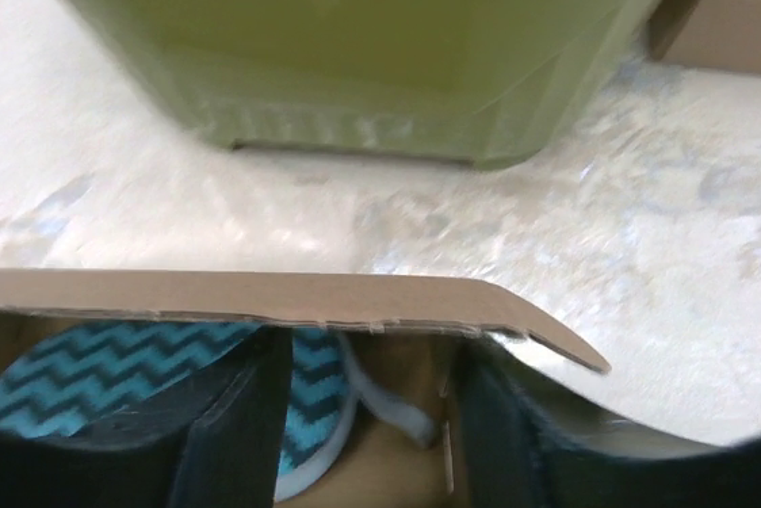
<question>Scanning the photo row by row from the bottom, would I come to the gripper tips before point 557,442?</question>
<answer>No.</answer>
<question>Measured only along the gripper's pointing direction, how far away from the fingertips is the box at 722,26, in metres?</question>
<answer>Still 0.179 metres.</answer>
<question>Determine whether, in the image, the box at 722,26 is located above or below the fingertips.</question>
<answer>The box at 722,26 appears above the fingertips in the image.</answer>
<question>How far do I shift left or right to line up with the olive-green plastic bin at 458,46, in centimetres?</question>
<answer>Approximately 2.9 centimetres right.</answer>
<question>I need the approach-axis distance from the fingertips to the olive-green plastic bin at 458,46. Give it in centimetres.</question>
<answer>8.6 centimetres along the approach axis.</answer>
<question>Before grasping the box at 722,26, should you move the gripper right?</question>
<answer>yes</answer>
